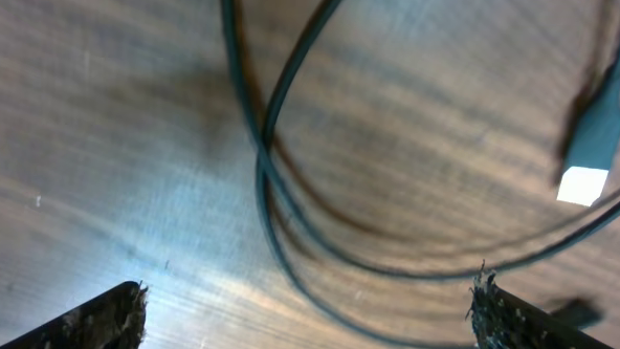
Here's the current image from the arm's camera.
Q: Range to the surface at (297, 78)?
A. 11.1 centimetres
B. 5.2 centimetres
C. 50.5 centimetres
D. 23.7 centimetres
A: A
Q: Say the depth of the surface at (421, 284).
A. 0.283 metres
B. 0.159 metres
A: B
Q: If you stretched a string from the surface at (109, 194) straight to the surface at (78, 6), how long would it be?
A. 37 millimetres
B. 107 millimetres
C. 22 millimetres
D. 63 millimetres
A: D
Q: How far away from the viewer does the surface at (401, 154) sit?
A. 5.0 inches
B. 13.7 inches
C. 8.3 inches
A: A
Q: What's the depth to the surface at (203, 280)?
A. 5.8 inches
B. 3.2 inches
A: A
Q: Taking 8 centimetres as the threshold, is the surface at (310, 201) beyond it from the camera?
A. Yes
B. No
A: A
